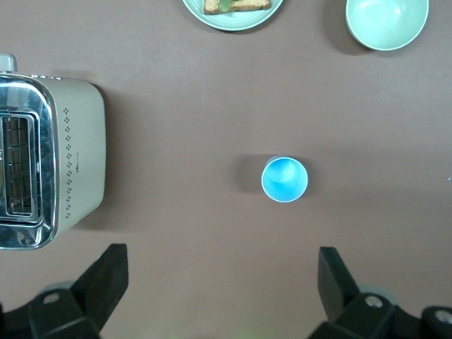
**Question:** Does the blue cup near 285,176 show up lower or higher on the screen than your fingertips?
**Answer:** Higher.

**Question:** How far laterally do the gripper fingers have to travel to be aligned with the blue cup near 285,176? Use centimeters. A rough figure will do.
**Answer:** 9 cm right.

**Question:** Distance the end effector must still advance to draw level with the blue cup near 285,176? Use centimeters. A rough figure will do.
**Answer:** Roughly 44 cm.

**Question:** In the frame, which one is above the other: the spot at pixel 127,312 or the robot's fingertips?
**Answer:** The robot's fingertips.

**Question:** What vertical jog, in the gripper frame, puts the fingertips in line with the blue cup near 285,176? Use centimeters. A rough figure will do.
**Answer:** 4 cm down.

